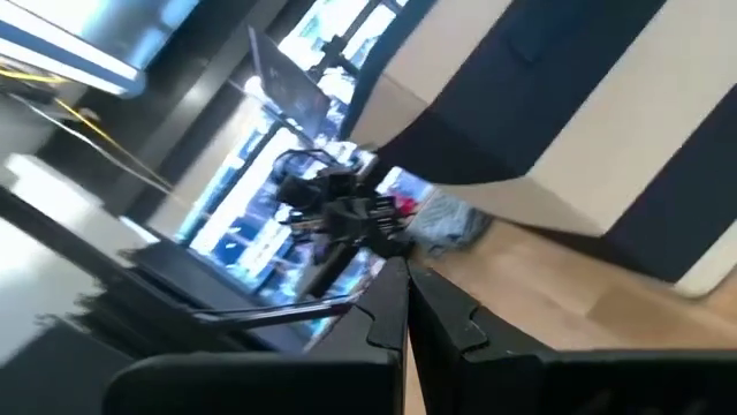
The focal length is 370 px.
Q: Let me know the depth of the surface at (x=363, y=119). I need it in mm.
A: I'd estimate 245 millimeters.
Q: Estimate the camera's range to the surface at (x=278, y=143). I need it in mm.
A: Somewhere near 3501 millimeters.
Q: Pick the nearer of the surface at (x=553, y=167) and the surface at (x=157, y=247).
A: The surface at (x=553, y=167), by the look of it.
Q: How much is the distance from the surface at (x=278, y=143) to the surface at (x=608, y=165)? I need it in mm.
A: Estimated: 3505 millimeters.
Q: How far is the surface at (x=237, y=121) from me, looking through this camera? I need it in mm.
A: 3461 millimeters, roughly.
